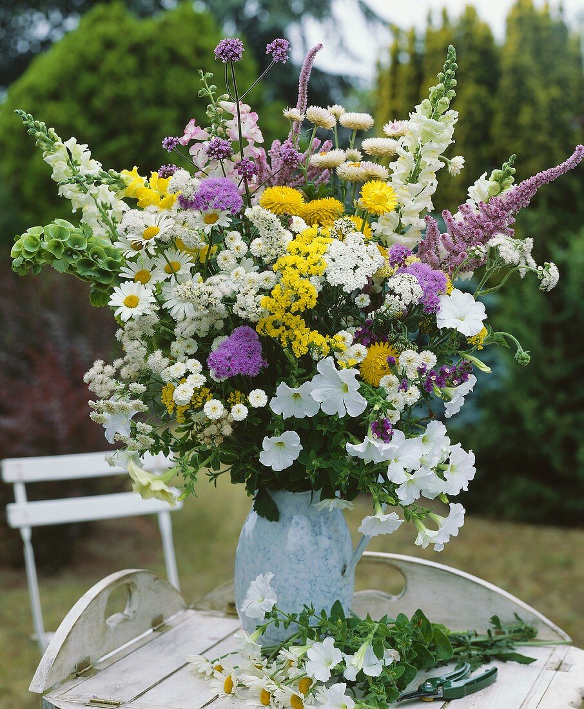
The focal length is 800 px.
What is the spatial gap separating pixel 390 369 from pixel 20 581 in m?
3.62

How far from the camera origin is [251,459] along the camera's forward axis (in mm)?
1412

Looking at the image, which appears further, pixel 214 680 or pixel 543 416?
pixel 543 416

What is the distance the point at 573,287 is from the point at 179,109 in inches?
146

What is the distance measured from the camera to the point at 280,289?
1241mm

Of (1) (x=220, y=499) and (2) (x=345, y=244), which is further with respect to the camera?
(1) (x=220, y=499)

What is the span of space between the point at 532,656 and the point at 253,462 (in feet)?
2.38

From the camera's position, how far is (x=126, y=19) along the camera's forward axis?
22.7 ft

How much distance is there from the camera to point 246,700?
55.0 inches

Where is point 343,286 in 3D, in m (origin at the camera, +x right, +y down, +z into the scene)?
(0.08, -0.10, 1.22)

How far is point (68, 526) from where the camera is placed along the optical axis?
432 cm

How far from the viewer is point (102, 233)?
1438 mm

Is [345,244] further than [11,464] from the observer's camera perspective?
No

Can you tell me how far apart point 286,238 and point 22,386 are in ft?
10.9

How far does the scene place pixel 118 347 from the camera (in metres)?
4.46

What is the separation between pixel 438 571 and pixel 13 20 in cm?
1123

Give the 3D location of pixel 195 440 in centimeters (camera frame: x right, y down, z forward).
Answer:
(-17, 15, 139)

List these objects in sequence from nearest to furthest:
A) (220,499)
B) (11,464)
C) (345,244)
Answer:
(345,244) < (11,464) < (220,499)

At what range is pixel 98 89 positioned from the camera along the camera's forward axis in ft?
22.0

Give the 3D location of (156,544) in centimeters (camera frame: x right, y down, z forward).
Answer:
(-83, 116, 486)

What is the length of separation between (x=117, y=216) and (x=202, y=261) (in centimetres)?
18

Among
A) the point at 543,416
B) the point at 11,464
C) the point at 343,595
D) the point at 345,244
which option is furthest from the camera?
the point at 543,416

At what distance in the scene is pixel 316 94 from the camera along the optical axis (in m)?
10.6
